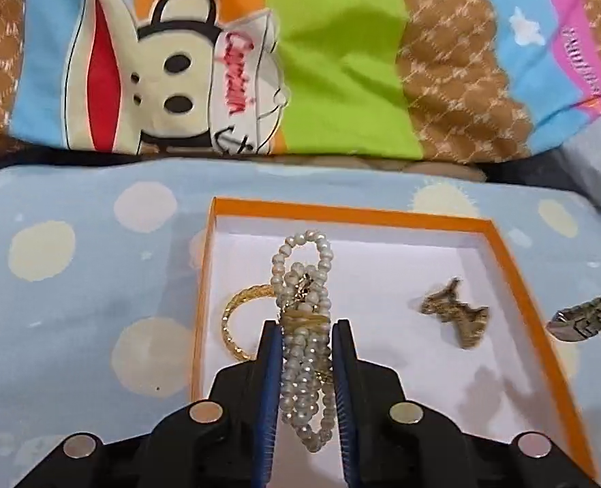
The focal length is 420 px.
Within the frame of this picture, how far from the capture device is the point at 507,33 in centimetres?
43.4

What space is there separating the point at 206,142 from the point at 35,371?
239 mm

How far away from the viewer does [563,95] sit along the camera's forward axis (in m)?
0.437

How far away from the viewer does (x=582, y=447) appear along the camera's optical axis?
0.571ft

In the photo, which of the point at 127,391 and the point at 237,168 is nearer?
the point at 127,391

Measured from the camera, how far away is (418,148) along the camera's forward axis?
429 mm

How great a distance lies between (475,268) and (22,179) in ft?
1.199

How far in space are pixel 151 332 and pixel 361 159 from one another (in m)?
0.276

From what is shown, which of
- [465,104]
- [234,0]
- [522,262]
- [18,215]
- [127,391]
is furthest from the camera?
[465,104]

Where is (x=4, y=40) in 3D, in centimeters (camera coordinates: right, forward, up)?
(-28.9, 29.6, 19.2)

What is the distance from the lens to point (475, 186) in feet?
1.206

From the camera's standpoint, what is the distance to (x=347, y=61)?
1.319 ft

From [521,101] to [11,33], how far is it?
54.9 cm

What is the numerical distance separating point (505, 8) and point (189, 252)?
0.482 metres

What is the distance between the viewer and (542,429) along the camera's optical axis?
8.18 inches

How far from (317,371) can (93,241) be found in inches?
7.92

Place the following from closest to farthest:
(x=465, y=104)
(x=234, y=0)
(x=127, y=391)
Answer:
1. (x=127, y=391)
2. (x=234, y=0)
3. (x=465, y=104)

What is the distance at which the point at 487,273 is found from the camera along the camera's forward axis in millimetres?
288

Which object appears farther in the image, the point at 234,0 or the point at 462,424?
the point at 234,0

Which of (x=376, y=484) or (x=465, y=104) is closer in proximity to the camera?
(x=376, y=484)

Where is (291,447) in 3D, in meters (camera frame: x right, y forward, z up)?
(-0.004, 0.191, -0.101)

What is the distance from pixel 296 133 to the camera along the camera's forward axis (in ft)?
1.284

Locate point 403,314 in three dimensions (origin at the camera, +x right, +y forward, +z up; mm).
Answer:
(65, 259, -45)
